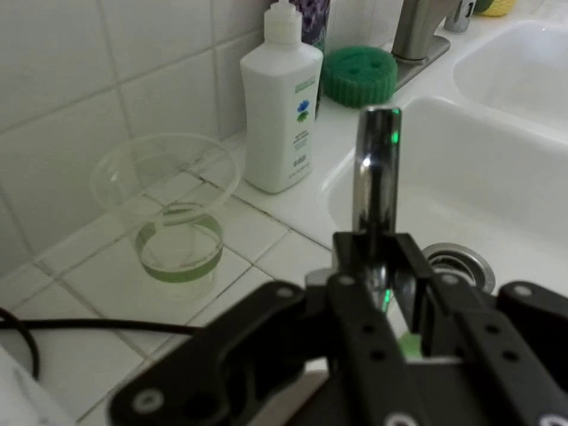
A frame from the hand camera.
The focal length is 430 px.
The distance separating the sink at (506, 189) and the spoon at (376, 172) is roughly 0.599 m.
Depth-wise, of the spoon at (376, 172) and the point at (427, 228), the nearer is the spoon at (376, 172).
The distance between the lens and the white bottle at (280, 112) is 0.381 m.
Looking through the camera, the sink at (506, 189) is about 0.671 m away.
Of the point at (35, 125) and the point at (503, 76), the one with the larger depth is the point at (503, 76).
